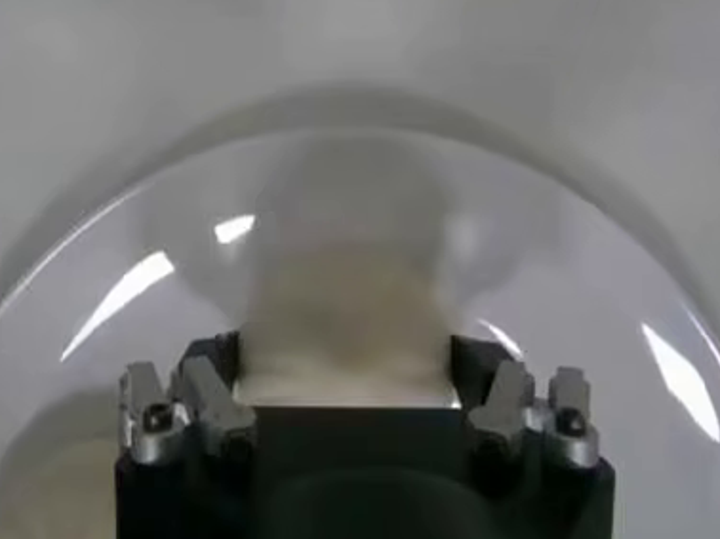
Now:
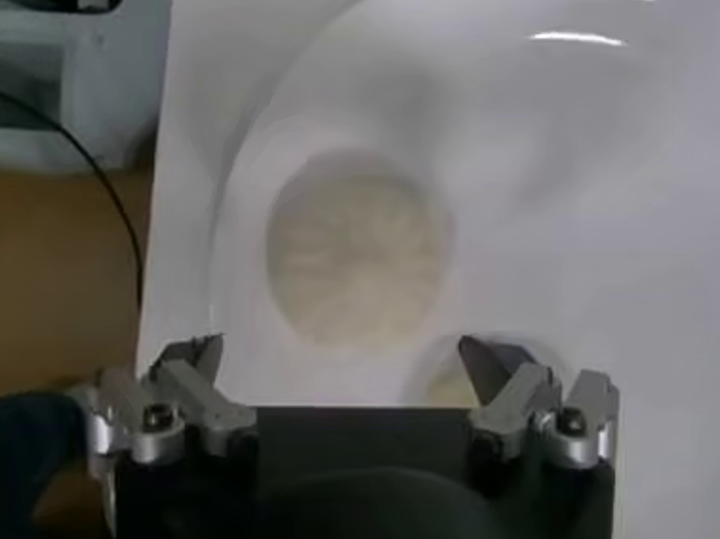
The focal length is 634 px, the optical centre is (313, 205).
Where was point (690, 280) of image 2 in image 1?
hidden
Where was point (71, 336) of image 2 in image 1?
out of view
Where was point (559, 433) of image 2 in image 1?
on the gripper
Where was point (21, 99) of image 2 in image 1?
out of view
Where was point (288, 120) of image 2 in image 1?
[7, 367]
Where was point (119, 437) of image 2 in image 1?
on the gripper
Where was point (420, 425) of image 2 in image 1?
on the gripper
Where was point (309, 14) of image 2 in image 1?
[48, 210]
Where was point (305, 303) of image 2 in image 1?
out of view
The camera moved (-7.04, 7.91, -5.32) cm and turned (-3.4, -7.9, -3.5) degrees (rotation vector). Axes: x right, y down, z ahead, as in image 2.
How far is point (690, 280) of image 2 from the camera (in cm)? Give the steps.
Same point in image 1: hidden, so can't triangulate
Depth ≈ 29.6 cm
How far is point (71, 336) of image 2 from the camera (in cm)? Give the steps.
Same point in image 1: out of view, so can't triangulate
Depth ≈ 116.2 cm
